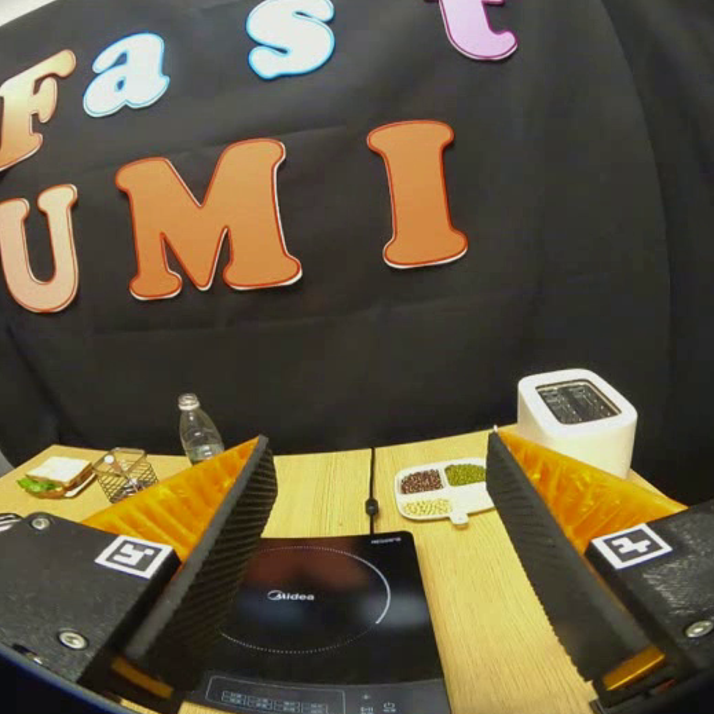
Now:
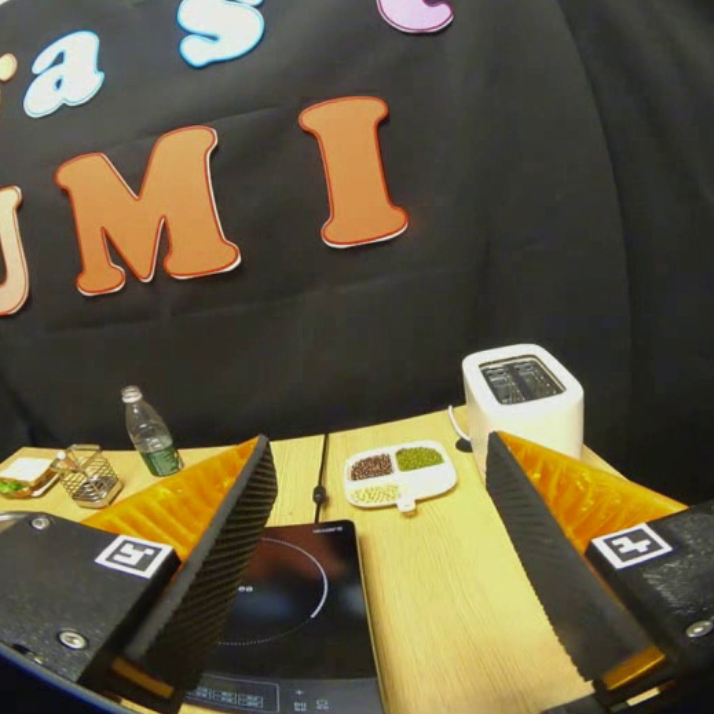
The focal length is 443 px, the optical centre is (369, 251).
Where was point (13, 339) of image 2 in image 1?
[55, 337]
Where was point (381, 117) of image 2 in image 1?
[447, 142]
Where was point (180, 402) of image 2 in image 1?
[231, 410]
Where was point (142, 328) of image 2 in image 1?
[195, 335]
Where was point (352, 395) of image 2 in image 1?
[404, 411]
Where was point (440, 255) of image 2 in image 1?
[497, 279]
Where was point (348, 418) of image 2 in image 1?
[398, 434]
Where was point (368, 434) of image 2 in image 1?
[415, 449]
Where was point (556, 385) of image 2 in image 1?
[610, 408]
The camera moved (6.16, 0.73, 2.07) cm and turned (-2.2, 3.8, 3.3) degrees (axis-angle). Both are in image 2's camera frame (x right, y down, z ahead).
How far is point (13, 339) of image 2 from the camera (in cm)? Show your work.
Match in image 1: (55, 337)
Lens distortion: too large to triangulate
Depth ≈ 76.4 cm
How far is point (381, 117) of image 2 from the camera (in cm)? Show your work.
Match in image 1: (447, 142)
Lens distortion: too large to triangulate
Depth ≈ 82.5 cm
